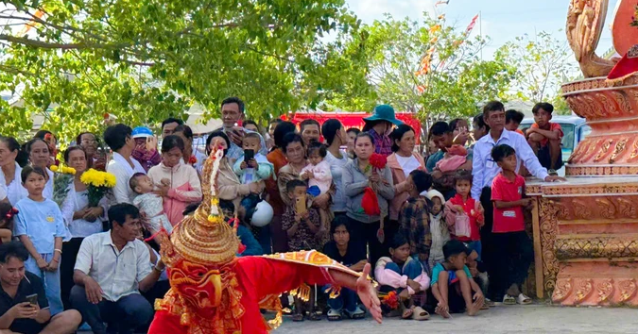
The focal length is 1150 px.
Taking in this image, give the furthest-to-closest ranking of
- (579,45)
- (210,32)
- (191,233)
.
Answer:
1. (210,32)
2. (579,45)
3. (191,233)

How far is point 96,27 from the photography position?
51.1 feet

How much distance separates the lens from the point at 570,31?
1095 centimetres

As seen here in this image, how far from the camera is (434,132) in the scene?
10.6 m

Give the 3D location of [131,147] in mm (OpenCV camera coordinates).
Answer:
(-1496, -156, 9404)

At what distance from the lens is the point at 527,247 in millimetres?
9678

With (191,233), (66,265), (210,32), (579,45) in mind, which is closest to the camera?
(191,233)

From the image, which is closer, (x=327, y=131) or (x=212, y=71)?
(x=327, y=131)

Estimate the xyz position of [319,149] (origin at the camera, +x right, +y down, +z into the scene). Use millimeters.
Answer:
(2, -142, 9419)

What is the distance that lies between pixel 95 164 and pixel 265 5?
5086 millimetres

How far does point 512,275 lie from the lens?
967cm

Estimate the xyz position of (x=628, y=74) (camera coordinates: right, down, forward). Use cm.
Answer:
(281, -85, 1033)

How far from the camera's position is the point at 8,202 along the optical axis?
27.8 ft

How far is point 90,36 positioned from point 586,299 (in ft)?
27.3

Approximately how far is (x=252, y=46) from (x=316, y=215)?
242 inches

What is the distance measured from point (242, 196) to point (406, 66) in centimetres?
2411

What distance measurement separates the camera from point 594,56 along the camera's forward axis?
10.9m

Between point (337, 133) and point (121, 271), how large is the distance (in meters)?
2.39

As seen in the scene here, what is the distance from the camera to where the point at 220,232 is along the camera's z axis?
4012 millimetres

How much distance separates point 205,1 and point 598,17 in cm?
546

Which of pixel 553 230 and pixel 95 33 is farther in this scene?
pixel 95 33

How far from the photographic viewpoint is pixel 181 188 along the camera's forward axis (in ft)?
29.4

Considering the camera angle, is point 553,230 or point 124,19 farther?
point 124,19
